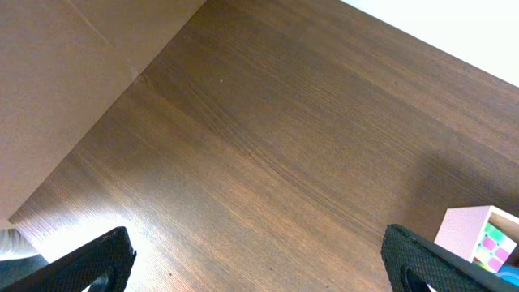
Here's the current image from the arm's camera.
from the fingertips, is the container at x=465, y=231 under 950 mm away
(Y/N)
Y
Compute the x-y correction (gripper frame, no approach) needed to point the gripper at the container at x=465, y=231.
303 mm right; 211 mm down
